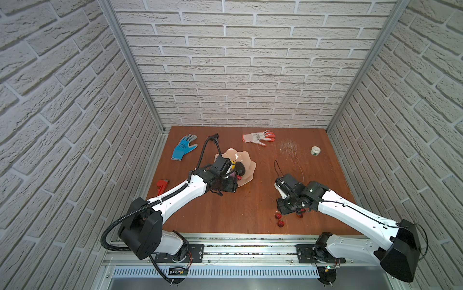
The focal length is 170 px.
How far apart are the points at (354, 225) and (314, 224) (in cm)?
39.4
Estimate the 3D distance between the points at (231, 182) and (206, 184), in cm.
19.9
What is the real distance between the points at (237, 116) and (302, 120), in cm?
46.5
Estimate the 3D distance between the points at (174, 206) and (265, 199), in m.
0.553
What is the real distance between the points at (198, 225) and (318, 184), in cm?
58.0
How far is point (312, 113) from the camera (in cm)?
120.0
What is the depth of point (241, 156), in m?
1.034
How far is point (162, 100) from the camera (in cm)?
109.8
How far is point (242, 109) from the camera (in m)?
1.159
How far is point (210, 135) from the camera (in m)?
1.171
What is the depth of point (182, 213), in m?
0.865
